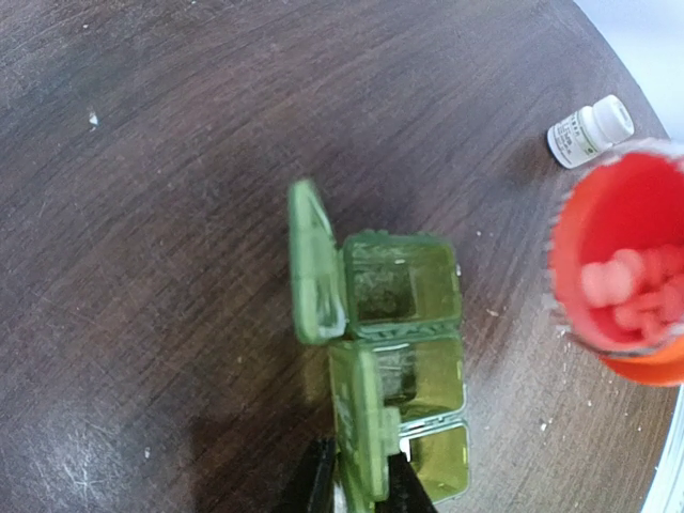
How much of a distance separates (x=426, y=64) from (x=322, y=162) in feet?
0.293

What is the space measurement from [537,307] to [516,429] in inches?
2.29

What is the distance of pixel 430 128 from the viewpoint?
0.499ft

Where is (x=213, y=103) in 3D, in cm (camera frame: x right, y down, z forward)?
(-5.1, -6.0, 11.6)

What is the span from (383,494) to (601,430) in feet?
0.596

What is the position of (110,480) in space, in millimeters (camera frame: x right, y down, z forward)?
(-74, 65, 80)

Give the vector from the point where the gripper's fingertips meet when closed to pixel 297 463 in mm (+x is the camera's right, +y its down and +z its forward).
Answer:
(-18, 10, 11)

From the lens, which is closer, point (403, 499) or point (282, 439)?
point (403, 499)

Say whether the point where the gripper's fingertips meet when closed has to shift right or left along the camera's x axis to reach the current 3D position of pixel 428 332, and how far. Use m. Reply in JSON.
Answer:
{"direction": "right", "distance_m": 0.021}

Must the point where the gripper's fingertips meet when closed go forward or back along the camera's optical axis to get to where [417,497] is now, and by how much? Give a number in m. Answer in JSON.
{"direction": "back", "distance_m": 0.031}

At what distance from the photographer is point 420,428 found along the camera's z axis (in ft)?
0.308

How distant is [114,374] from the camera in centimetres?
8.9

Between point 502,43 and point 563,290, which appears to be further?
point 502,43

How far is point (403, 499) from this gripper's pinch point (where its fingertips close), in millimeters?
33

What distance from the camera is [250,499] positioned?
0.095 m

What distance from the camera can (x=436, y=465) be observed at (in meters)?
0.102

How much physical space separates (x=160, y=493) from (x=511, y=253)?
168mm

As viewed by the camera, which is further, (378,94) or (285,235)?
(378,94)

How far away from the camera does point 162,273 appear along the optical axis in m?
0.100

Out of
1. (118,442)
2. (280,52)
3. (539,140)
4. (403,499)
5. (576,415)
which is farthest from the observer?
(539,140)

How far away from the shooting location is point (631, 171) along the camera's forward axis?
1.97 inches

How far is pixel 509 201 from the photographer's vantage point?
0.163 m

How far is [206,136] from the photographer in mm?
113

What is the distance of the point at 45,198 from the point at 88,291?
1.44 inches

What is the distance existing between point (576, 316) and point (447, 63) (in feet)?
0.528

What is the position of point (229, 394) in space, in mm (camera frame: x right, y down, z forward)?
(-37, 39, 101)

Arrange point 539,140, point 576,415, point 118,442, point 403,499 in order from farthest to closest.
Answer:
point 539,140 → point 576,415 → point 118,442 → point 403,499
